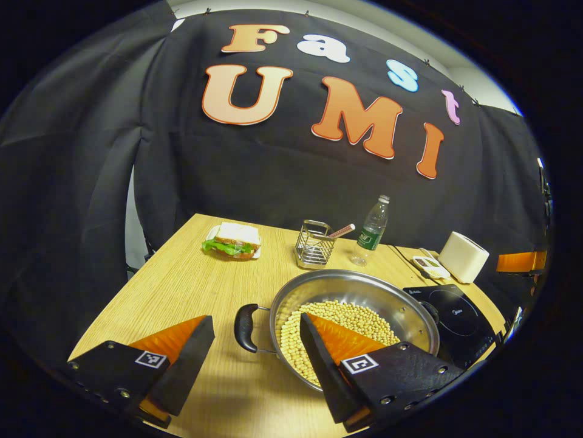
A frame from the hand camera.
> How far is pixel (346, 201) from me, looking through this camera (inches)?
Around 30.3 in.
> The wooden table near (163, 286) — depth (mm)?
The depth is 262 mm.
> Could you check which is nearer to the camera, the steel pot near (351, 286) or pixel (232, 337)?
Pixel (232, 337) is closer to the camera.
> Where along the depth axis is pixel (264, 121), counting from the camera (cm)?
About 60.5 cm.
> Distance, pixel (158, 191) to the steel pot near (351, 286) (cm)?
I get 74.3 cm.
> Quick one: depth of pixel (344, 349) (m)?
Estimated at 0.092 m.
